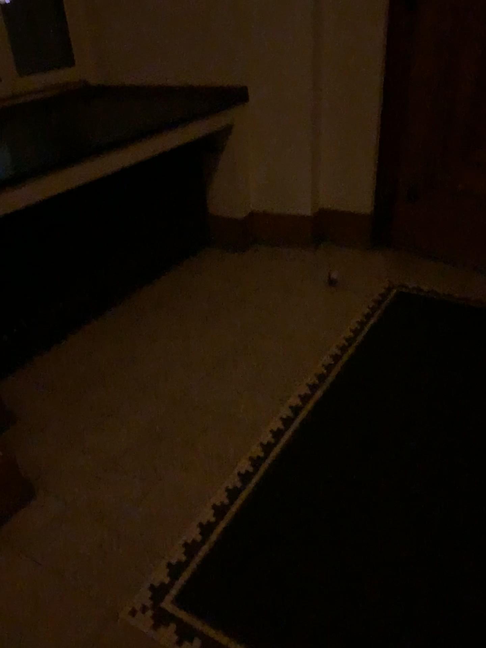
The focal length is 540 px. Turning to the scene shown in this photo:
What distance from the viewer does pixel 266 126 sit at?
10.4 ft

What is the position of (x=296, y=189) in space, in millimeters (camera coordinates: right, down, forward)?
(334, -784, 3297)

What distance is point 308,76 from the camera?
297 centimetres

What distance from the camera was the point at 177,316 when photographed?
9.00 feet

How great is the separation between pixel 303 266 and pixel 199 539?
1.87 metres

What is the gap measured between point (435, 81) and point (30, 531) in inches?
108

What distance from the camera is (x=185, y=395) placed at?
2225 mm

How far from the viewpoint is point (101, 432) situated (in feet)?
6.74

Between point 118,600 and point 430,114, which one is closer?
point 118,600

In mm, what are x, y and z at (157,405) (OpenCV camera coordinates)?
(-346, 358, 2176)

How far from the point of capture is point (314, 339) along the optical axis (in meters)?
2.51

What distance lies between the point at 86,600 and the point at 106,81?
2.97 metres

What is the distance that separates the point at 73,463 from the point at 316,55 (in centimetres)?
244

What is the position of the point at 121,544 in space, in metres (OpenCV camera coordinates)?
(-0.37, 0.69, 1.63)

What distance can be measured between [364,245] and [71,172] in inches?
73.5

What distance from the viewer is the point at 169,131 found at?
2641 millimetres

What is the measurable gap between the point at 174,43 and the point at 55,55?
2.75ft

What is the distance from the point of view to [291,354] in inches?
95.4

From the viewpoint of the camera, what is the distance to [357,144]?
314 cm
